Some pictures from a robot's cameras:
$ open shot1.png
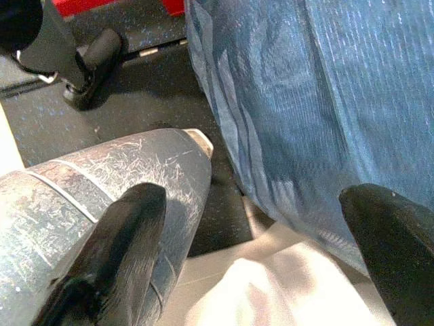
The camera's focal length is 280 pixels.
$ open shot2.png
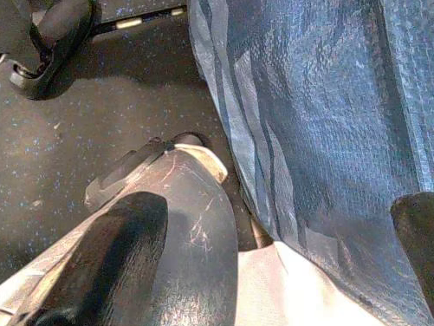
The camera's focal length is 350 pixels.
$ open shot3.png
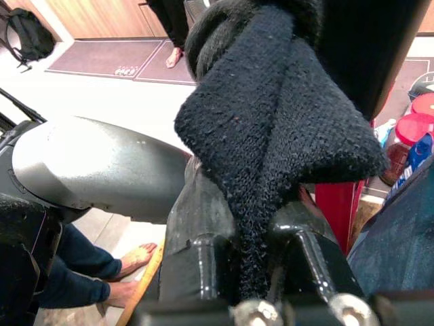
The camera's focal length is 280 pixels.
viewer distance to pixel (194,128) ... 0.062 m.
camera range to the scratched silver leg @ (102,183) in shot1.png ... 0.107 m.
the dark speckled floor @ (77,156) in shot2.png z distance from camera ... 0.634 m.
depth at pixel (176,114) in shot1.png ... 0.637 m.
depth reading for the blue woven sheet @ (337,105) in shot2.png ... 0.158 m.
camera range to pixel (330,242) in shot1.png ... 0.218 m.
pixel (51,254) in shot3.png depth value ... 0.235 m.
